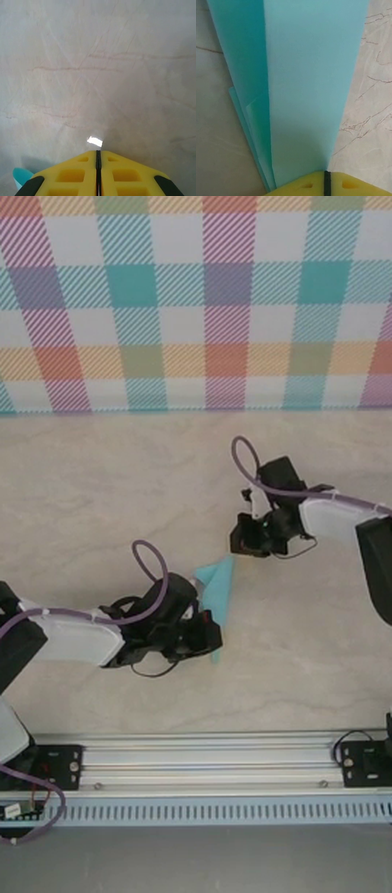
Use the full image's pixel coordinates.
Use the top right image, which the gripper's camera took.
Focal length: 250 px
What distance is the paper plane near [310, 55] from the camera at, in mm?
80 mm
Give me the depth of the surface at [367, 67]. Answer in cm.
10.0 cm
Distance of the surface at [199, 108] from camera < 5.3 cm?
nope
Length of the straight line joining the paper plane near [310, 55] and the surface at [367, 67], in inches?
1.3 in
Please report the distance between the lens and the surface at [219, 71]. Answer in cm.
6.7 cm
